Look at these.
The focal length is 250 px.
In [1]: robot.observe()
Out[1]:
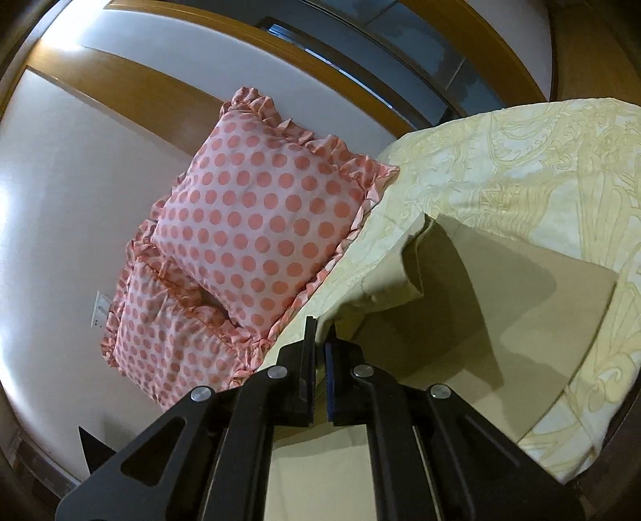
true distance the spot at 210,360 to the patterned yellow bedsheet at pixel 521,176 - 626 mm
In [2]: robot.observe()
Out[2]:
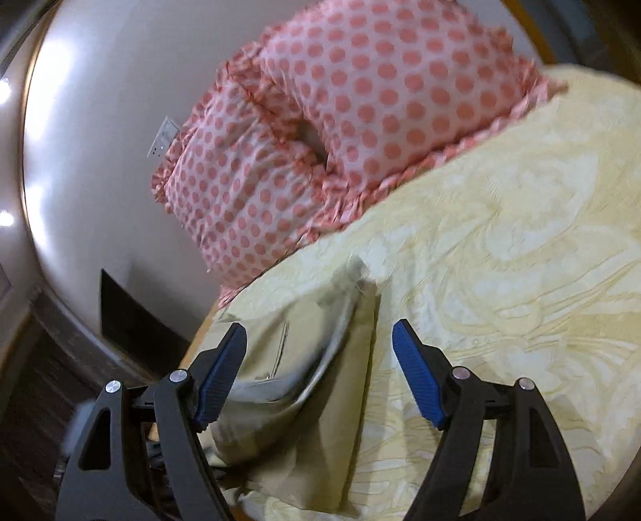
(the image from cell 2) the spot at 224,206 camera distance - 519 mm
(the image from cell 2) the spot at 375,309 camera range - 211 mm
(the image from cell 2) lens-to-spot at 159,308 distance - 1076 mm
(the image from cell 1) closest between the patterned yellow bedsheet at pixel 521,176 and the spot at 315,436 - the patterned yellow bedsheet at pixel 521,176
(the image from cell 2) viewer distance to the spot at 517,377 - 85 mm
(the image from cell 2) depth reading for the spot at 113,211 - 740 mm
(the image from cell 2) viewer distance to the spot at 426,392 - 71 mm
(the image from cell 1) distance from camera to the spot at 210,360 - 502 mm
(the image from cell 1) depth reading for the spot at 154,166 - 502 mm
